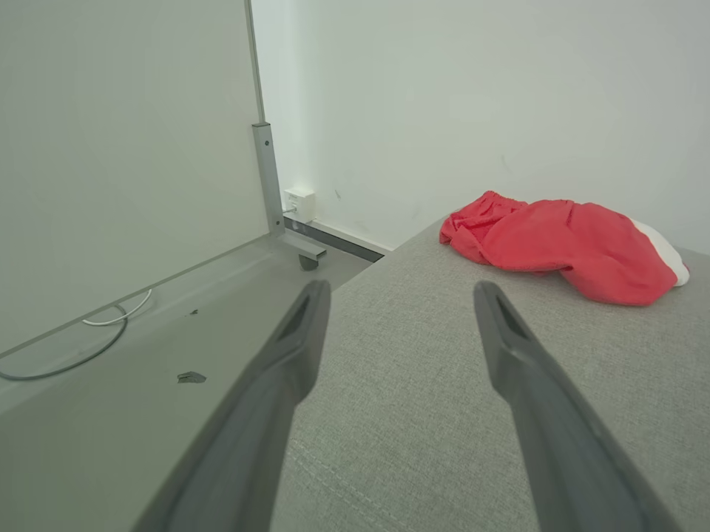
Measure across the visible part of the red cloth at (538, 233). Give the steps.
Real size ≈ 23.8 cm
Opposite edges: (461, 209), (677, 278)
Apparent size = √((677 − 461)² + (278 − 209)²) = 227 px
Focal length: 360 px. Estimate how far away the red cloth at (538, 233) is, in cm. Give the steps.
Distance = focal length × real size ÷ apparent size = 360 × 23.8 ÷ 227 = 37.7 cm
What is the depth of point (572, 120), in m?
0.63
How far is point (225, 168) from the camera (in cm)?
86.4
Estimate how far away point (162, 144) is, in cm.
73.5
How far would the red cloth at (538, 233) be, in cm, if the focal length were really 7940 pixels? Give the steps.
Distance = focal length × real size ÷ apparent size = 7940 × 23.8 ÷ 227 = 832.5 cm
